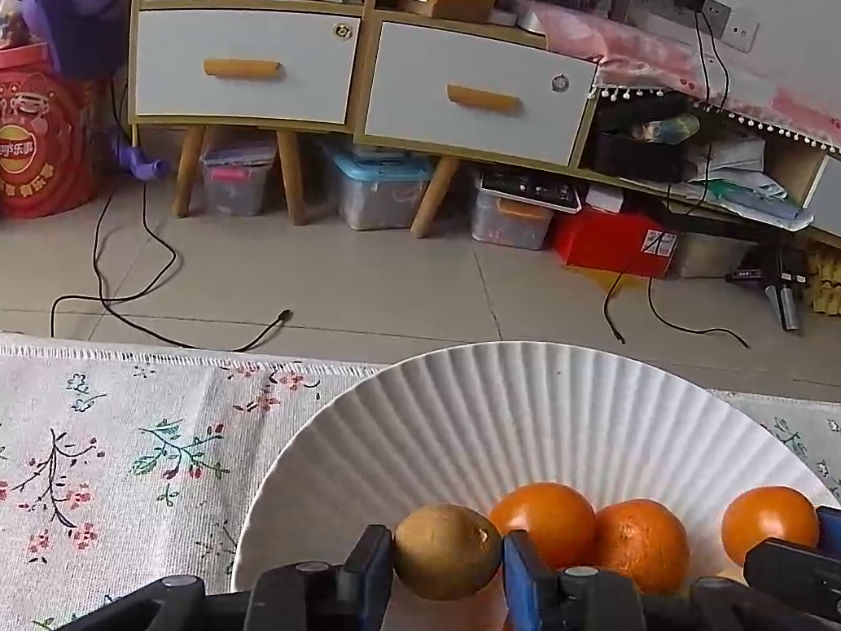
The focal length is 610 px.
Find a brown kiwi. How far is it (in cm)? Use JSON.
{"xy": [446, 550], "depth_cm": 14.2}
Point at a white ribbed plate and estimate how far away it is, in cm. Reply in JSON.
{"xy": [545, 407], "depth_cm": 22.1}
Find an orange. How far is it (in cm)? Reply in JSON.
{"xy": [770, 522], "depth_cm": 16.9}
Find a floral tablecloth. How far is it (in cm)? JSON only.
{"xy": [41, 464], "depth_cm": 19.1}
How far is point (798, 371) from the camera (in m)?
1.050
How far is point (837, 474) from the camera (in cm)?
28.1
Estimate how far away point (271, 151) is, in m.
0.968
